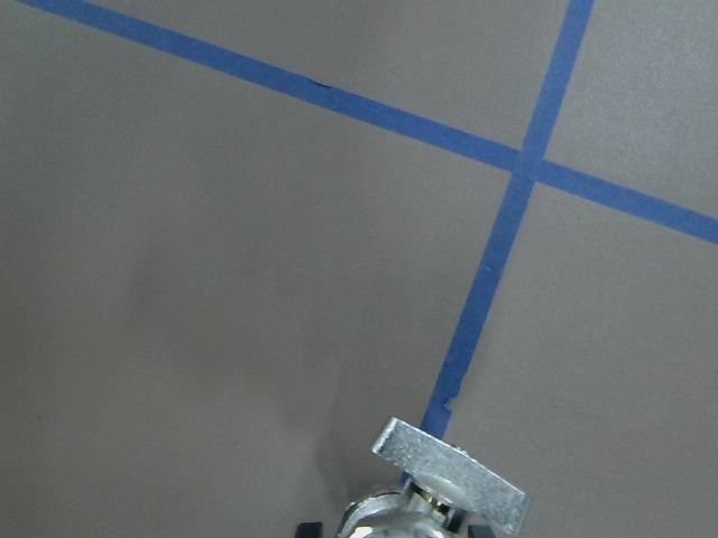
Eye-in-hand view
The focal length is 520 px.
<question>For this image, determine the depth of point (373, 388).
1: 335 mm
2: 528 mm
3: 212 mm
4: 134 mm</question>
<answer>3</answer>
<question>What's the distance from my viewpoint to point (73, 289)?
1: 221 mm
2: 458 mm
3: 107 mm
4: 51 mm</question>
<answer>1</answer>
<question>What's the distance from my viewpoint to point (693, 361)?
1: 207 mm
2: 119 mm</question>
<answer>1</answer>
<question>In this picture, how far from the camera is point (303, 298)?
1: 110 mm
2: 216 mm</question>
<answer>2</answer>
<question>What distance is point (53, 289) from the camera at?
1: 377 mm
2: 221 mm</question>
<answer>2</answer>
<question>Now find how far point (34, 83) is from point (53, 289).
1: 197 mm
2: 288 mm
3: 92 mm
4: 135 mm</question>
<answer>3</answer>
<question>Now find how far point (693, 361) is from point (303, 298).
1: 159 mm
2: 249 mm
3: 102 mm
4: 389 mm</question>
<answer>1</answer>
